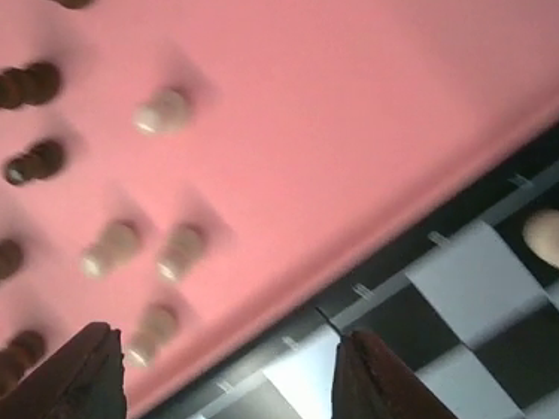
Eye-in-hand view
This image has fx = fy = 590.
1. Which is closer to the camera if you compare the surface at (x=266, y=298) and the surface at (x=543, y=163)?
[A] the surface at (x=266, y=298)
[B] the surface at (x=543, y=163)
B
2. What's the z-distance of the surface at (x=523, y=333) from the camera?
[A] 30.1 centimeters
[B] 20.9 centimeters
B
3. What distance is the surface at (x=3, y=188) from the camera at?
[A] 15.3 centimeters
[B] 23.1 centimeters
B
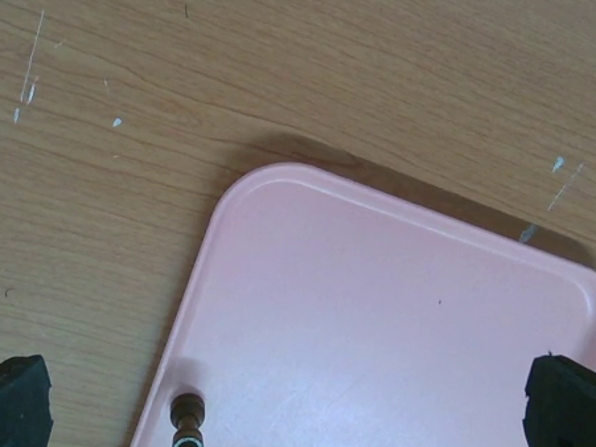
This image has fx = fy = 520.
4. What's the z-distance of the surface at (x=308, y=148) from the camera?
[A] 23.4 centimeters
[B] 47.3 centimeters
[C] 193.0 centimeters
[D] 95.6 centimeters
A
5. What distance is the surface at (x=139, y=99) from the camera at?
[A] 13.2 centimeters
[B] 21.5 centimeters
B
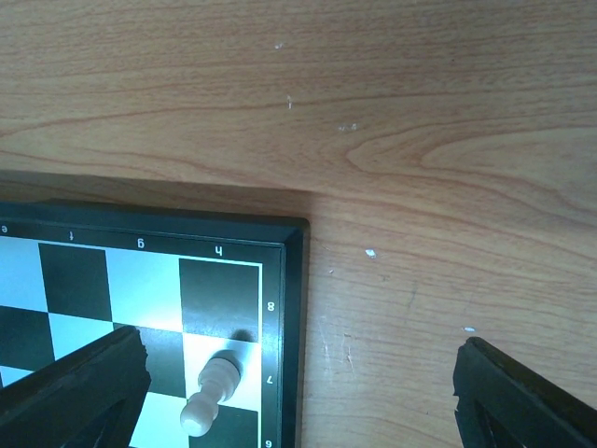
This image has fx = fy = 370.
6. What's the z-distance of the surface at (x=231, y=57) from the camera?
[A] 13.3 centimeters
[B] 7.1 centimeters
A
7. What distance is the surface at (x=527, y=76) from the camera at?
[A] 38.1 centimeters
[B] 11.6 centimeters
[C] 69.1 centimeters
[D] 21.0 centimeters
B
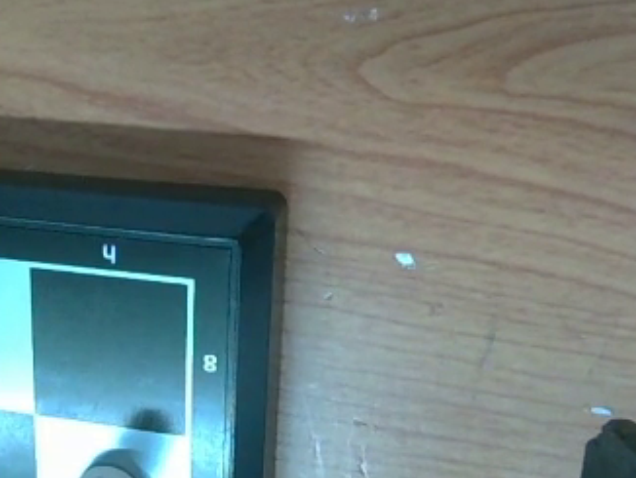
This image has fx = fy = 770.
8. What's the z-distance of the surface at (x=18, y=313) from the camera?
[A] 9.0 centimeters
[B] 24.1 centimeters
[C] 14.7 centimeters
C
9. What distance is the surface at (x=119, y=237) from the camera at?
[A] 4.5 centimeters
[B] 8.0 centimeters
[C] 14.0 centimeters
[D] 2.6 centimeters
C
